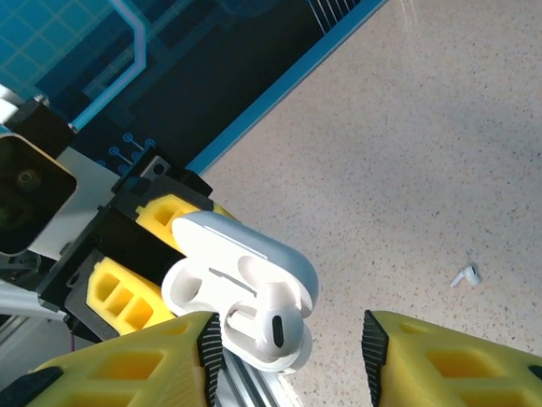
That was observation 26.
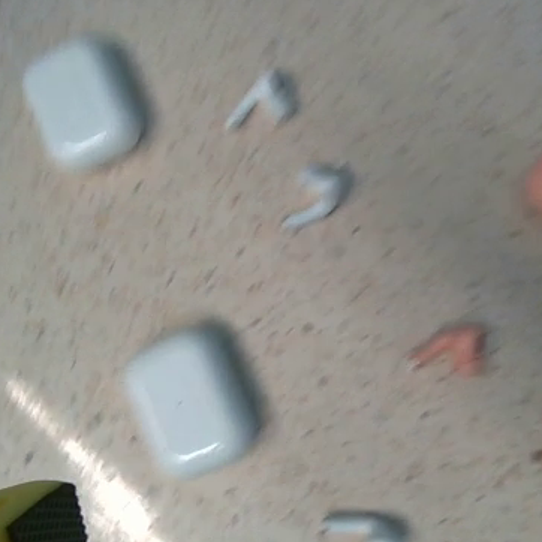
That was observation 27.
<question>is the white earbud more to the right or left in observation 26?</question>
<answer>right</answer>
